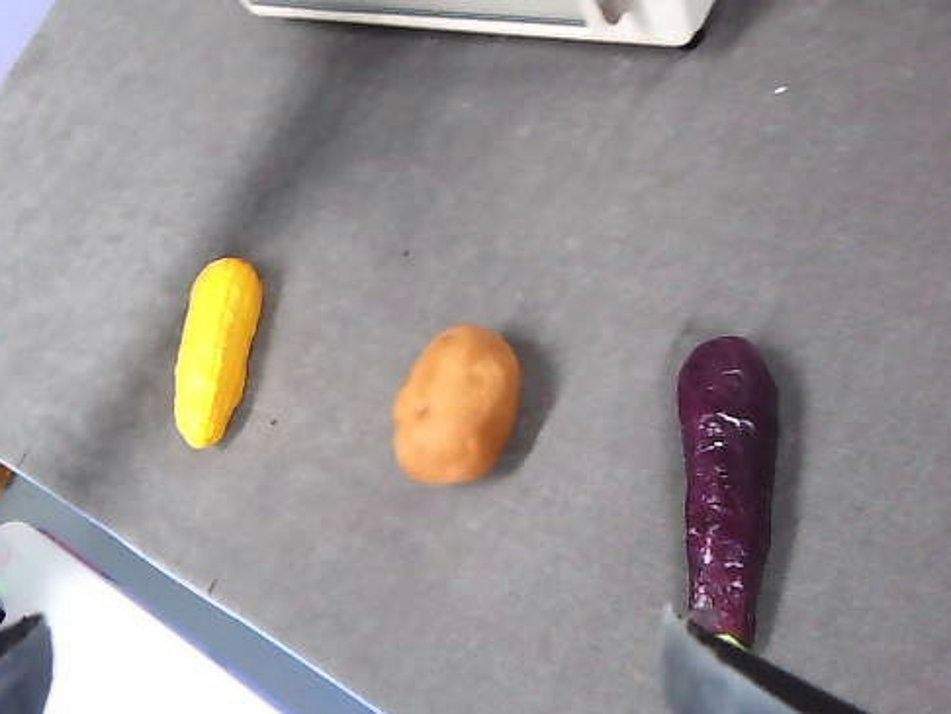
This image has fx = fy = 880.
Projected onto the approach axis, the distance from the fingertips to the eggplant at <728, 480> comes to ten inches.
Seen from the wrist camera, the eggplant at <728, 480> is offset from the fingertips by six inches to the right.
